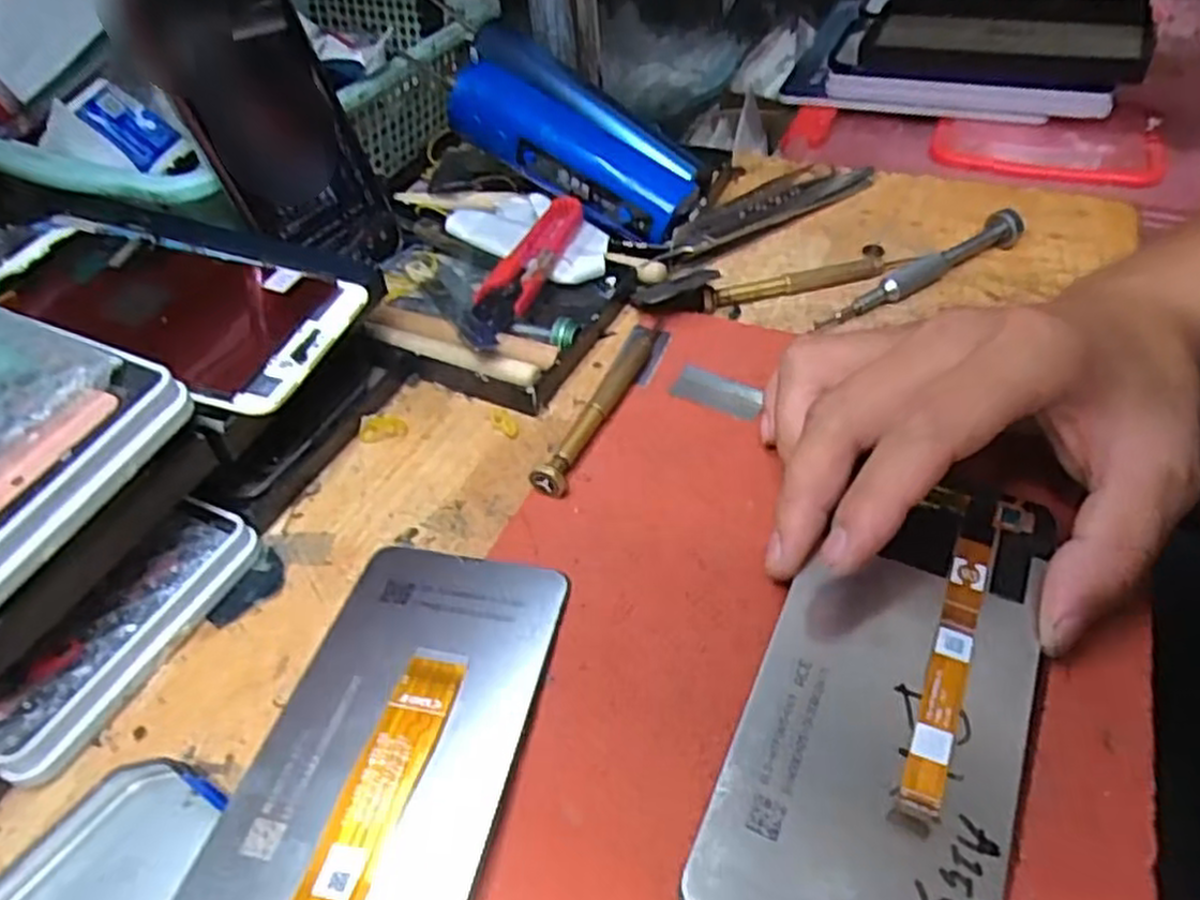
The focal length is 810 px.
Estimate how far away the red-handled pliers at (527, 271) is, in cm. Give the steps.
Edges: (570, 197), (475, 346)
Real size parallel to the image plane ~ 8.2 cm
Apparent size = sqrt((570 - 475)**2 + (346 - 197)**2) = 177 px
Distance = focal length * real size / apparent size = 810 * 8.2 / 177 = 37.5 cm
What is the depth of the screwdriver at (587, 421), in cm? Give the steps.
Edges: (648, 326), (542, 493)
Real size parallel to the image plane ~ 7.9 cm
Apparent size = sqrt((648 - 542)**2 + (493 - 326)**2) = 198 px
Distance = focal length * real size / apparent size = 810 * 7.9 / 198 = 32.3 cm
